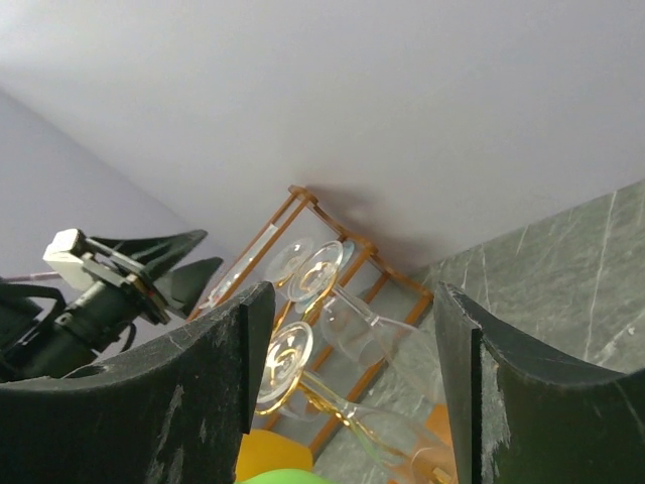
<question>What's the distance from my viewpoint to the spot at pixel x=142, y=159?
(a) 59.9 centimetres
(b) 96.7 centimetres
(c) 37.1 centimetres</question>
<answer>b</answer>
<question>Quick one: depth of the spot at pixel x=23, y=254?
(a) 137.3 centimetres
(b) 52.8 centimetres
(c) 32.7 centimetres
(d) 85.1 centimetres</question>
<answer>d</answer>
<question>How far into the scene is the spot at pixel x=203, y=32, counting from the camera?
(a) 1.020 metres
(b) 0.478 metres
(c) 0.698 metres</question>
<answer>c</answer>
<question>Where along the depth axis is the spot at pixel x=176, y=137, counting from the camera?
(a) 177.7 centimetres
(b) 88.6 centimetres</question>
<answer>b</answer>
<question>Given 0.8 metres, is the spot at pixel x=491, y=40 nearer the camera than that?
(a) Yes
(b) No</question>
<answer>a</answer>
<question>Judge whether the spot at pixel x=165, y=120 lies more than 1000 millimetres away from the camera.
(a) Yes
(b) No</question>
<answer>b</answer>
